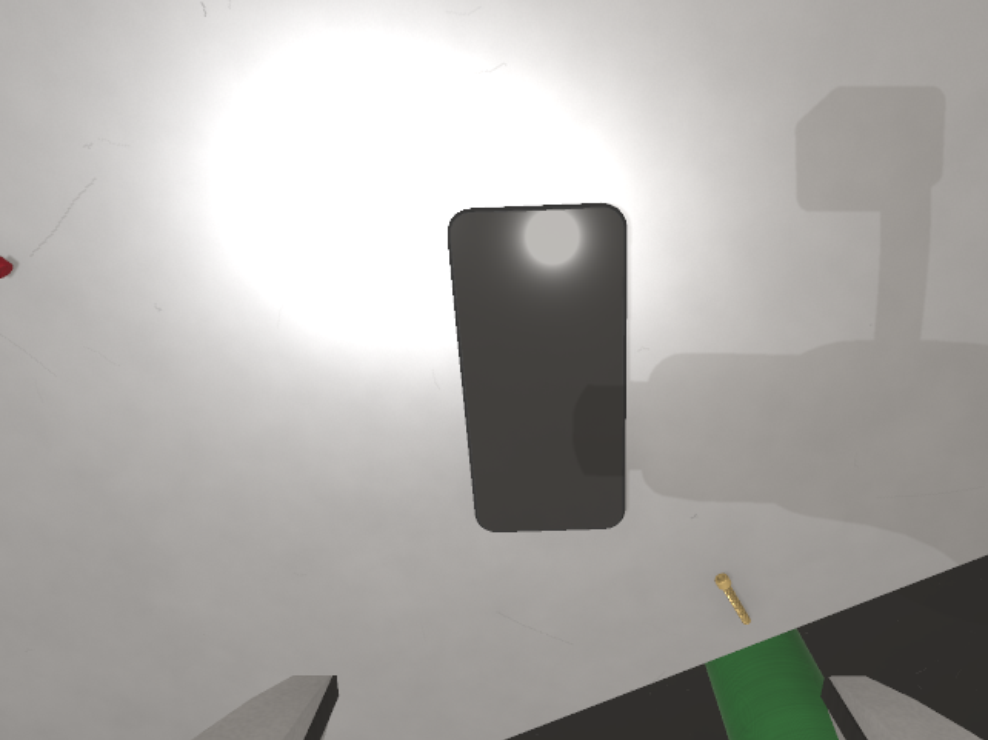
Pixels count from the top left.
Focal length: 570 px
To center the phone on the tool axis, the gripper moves 0.8 cm left and 2.7 cm up.
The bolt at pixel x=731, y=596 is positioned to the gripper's right.
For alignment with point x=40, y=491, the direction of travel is left.
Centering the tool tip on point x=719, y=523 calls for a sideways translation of 8.5 cm right.
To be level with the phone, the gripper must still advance 15.9 cm.
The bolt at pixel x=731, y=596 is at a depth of 30.6 cm.
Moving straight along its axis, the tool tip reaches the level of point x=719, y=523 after 16.9 cm.
